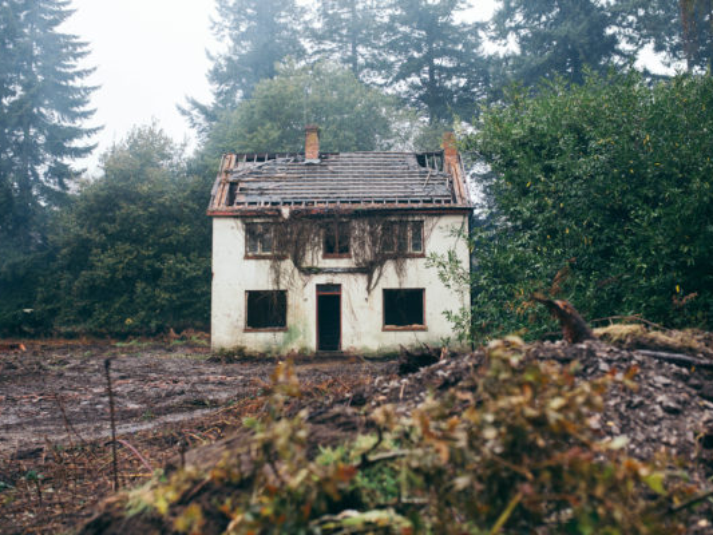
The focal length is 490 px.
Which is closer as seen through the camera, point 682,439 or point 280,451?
point 280,451

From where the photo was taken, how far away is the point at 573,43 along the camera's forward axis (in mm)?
28956

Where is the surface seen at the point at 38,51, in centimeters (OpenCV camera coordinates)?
(-2028, -1377, 3133)

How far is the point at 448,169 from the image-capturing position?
18.7 meters

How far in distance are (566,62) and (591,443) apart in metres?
33.0

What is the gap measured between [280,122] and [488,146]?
2163 cm

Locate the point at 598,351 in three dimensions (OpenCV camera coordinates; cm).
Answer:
(175, 60, 352)

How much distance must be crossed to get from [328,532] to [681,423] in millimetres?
2177

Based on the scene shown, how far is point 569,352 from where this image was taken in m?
3.52

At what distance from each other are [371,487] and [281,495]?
496mm

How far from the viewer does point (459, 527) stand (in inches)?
80.9

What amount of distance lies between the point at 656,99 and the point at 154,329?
21.4 m

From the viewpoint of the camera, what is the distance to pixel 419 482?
6.56 feet

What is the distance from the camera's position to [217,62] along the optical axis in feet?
134

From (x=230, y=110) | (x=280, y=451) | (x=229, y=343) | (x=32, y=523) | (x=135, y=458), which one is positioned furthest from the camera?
(x=230, y=110)

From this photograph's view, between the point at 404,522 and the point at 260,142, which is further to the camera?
the point at 260,142

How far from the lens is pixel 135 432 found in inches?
251

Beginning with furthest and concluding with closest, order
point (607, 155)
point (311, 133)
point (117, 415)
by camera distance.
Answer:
point (311, 133) → point (607, 155) → point (117, 415)

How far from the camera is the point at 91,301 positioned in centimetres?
2348

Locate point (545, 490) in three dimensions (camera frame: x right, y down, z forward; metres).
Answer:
(0.80, 0.94, 2.06)

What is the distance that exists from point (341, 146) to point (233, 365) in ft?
62.9

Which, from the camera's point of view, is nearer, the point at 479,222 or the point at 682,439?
the point at 682,439

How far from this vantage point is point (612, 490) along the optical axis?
193cm
